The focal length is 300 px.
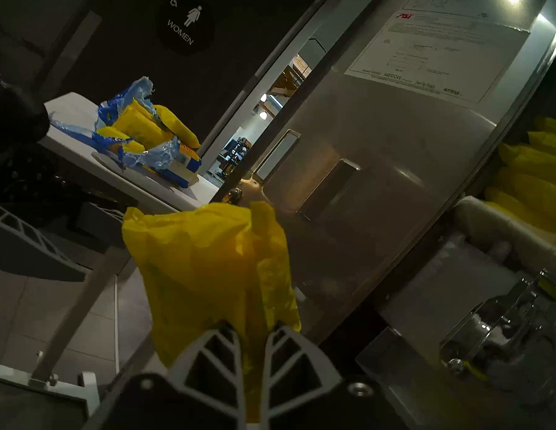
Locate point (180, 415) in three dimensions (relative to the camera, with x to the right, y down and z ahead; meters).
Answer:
(-0.021, 0.044, 0.058)

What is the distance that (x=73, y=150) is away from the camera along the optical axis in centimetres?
39.6

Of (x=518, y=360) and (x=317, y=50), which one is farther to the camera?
(x=317, y=50)

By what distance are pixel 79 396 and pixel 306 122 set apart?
130.6cm

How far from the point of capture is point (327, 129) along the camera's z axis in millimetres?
418

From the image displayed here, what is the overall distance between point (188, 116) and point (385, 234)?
62.96 inches

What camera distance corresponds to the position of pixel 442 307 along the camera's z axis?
0.768 feet

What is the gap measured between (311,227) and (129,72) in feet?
4.991

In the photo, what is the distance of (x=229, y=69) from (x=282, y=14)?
42.9cm

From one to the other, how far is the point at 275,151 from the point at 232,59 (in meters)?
1.412

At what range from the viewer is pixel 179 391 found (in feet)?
0.214

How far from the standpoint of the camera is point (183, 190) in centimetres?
63.2

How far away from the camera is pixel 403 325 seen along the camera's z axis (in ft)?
0.810

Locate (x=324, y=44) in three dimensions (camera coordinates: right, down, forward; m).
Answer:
(0.467, -1.684, 2.934)

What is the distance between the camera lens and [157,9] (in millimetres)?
1360

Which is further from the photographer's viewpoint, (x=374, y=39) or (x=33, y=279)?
(x=33, y=279)

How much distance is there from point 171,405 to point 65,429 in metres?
1.309

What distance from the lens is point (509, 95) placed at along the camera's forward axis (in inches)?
10.89

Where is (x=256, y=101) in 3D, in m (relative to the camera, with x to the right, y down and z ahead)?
(-0.122, -0.695, 1.826)

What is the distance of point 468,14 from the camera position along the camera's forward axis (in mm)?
352

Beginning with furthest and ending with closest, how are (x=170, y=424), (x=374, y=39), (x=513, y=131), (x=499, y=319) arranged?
(x=374, y=39) > (x=513, y=131) > (x=499, y=319) > (x=170, y=424)

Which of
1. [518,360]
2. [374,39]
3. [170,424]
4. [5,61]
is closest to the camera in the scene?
[170,424]

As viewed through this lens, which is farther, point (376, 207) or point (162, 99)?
point (162, 99)
